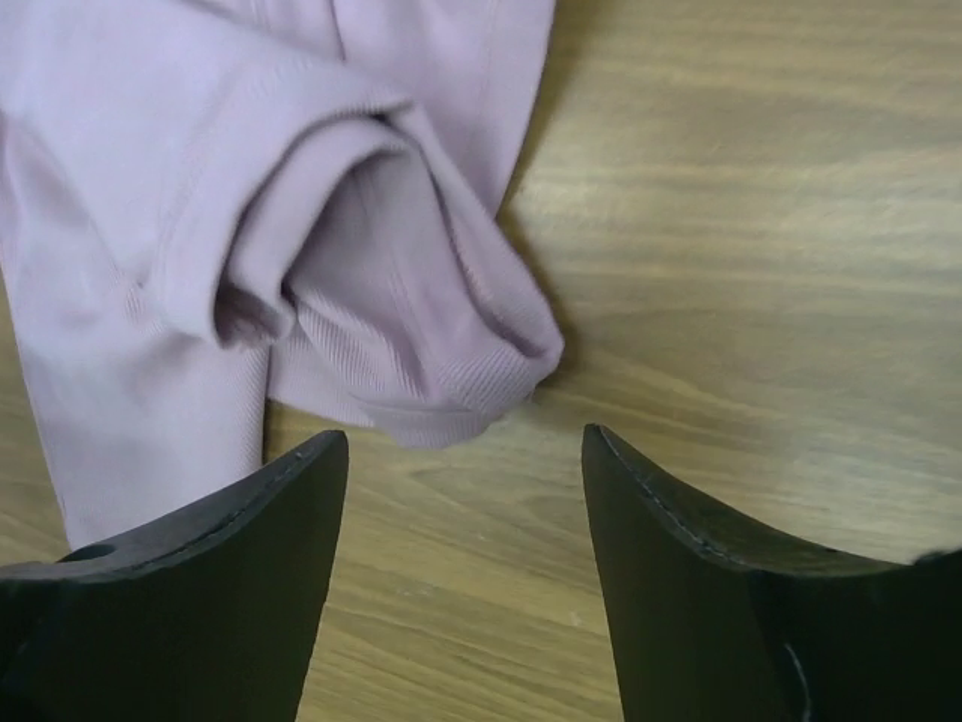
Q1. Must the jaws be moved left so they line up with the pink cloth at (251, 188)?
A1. yes

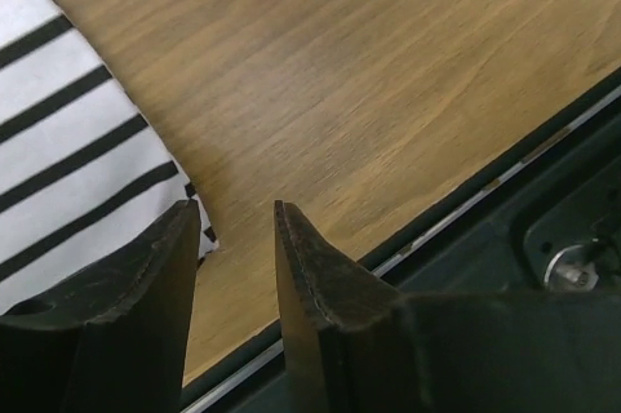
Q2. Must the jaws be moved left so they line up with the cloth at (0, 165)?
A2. yes

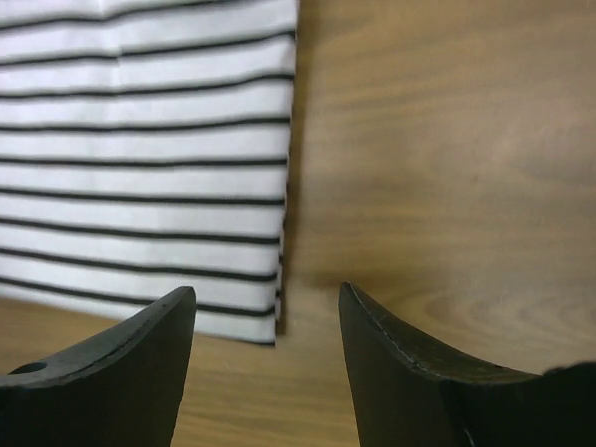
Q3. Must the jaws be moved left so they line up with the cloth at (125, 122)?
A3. yes

